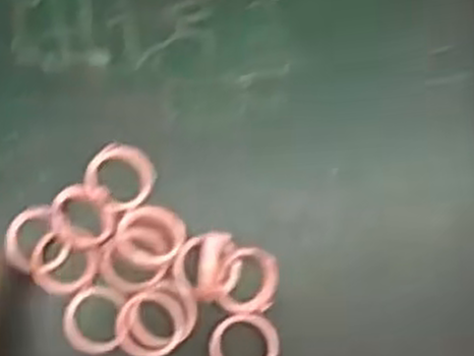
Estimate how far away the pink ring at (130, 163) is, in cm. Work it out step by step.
Edge pixels: (94, 156), (152, 193)
Real size ≈ 3.0 cm
Size in the image = sqrt((152 - 94)^2 + (193 - 156)^2) = 69 px
Focal length ≈ 800 px
Distance from the camera = focal length * real size / size in the image = 800 * 3.0 / 69 = 34.8 cm
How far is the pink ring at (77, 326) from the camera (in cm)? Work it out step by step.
Edge pixels: (92, 285), (92, 355)
Real size ≈ 3.0 cm
Size in the image = 355 - 285 = 70 px
Distance from the camera = focal length * real size / size in the image = 800 * 3.0 / 70 = 34.3 cm
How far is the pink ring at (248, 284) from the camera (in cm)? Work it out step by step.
Edge pixels: (248, 246), (248, 314)
Real size ≈ 2.9 cm
Size in the image = 314 - 246 = 68 px
Distance from the camera = focal length * real size / size in the image = 800 * 2.9 / 68 = 34.1 cm
